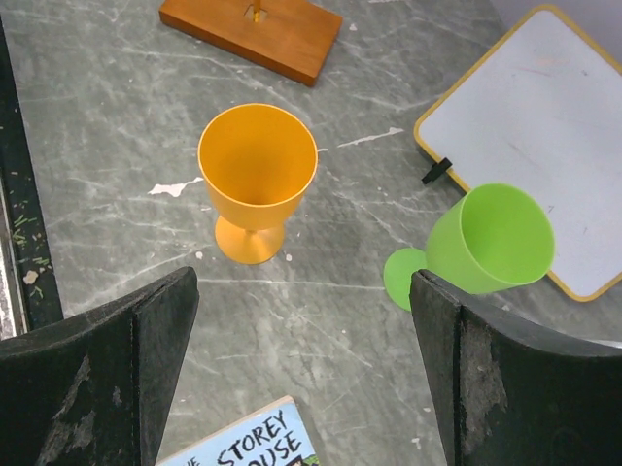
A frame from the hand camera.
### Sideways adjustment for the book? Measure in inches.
1.5 inches left

